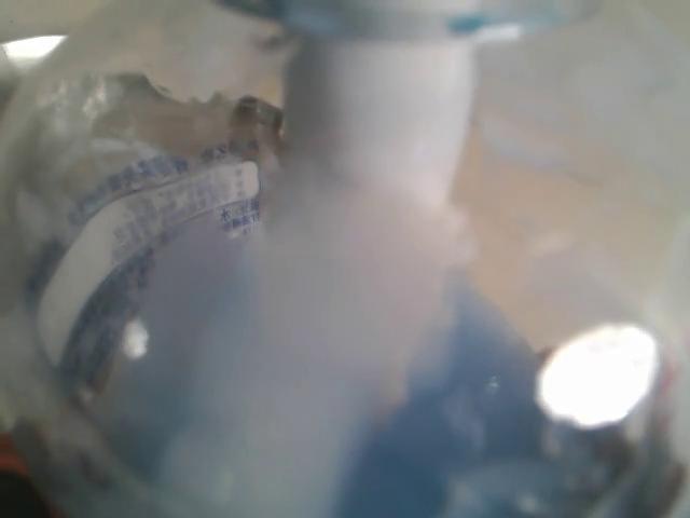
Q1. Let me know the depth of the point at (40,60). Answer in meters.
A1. Close to 0.315 m.

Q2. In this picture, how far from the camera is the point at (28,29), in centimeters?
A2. The point at (28,29) sits about 34.0 cm away.

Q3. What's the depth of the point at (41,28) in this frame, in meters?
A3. The point at (41,28) sits about 0.344 m away.

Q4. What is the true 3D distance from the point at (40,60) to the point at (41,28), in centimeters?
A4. Somewhere around 4.4 cm.

